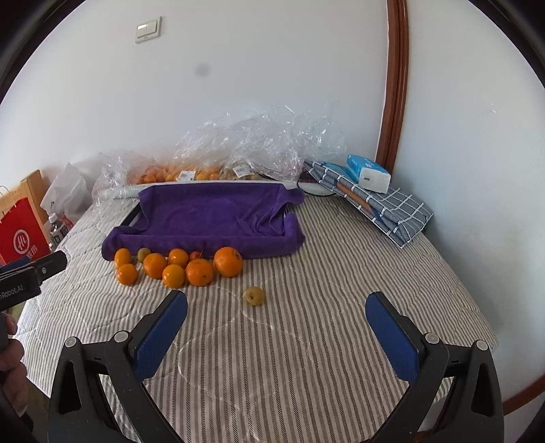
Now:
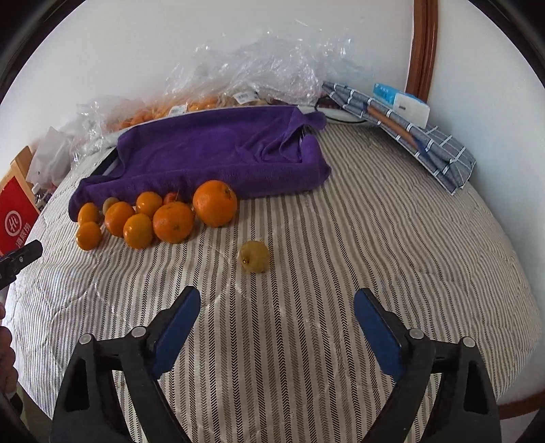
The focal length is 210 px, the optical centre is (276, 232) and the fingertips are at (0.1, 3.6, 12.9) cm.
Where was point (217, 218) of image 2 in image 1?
[229, 272]
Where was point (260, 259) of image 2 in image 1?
[259, 297]
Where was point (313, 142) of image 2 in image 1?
[293, 218]
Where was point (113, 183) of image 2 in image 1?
[146, 238]
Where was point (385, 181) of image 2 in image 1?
[344, 244]
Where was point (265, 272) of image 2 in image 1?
[261, 305]
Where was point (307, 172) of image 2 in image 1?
[288, 242]
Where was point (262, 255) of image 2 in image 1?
[260, 294]
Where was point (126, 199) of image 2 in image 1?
[158, 251]
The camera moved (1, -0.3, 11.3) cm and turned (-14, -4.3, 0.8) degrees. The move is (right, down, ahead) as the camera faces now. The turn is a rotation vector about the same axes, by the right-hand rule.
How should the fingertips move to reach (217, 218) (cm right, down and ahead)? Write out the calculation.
Match in image 1: (229, 272)
Lens distortion: small
Without the rotation = (229, 272) rotated by (14, 4.3, -0.8) degrees = (246, 221)
Shift in x = 246 - 217 = 29 px
Pixels from centre = 246 - 276 = -30 px
Depth = (focal length × move right - pixels from centre × move ahead) / shift = (210 × 1 - (-30) × 11.3) / 29 = (210 - (-339)) / 29 = 549 / 29 = 18.9 cm
Right of the camera ≈ -5.5 cm
Down from the camera ≈ -1.3 cm
Offset = (right, down, depth) - fingertips = (-5.5, -1.3, 18.9) - (0.1, 3.6, 12.9) = (-5.6, -4.9, 6.0) cm
Would the fingertips close on that exact spot? no
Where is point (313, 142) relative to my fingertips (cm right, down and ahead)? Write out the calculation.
Match in image 1: (293, 218)
Lens distortion: too large to triangulate
Estimated depth ≈ 23.5 cm
Right of the camera ≈ 4.4 cm
Down from the camera ≈ -10.9 cm
Offset = (right, down, depth) - fingertips = (4.4, -10.9, 23.5) - (0.1, 3.6, 12.9) = (4.3, -14.5, 10.6) cm
Would the fingertips close on that exact spot? no
